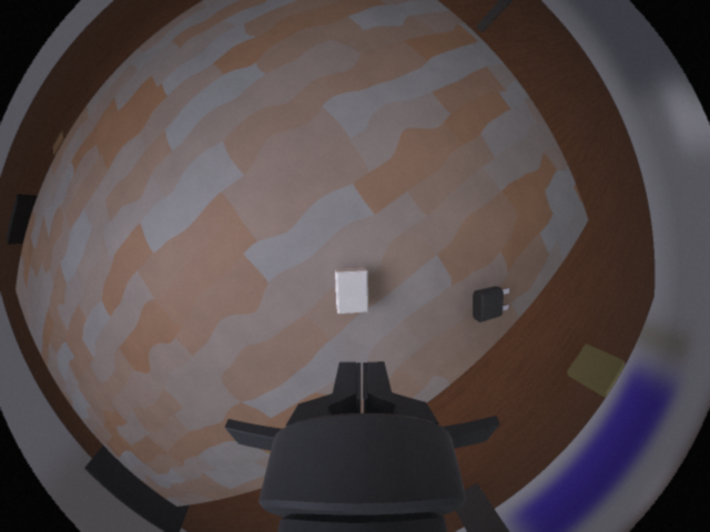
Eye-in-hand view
Could you check which is nearer to the camera, pixel (x=520, y=184) or the block near (x=352, y=290)?
The block near (x=352, y=290) is closest.
Camera-to-plug near (x=488, y=303) range, in inches?
Around 9.7 in.
What is the true 3D distance from the block near (x=352, y=290) to the plug near (x=488, y=303), in inches?
Straight line: 6.4 in.
